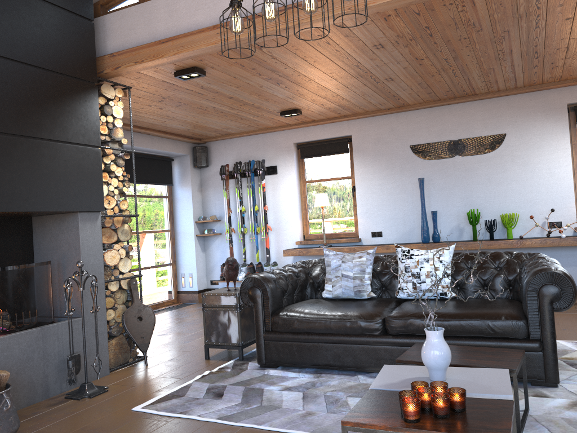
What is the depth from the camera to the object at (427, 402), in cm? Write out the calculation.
Edges: (399, 401), (465, 401)
Physical size parallel to the image plane ≈ 28.0 cm
Size in pixels = 465 − 399 = 66 px
Focal length ≈ 500 px
Distance = focal length × physical size ÷ size in pixels = 500 × 28.0 ÷ 66 = 212.1 cm
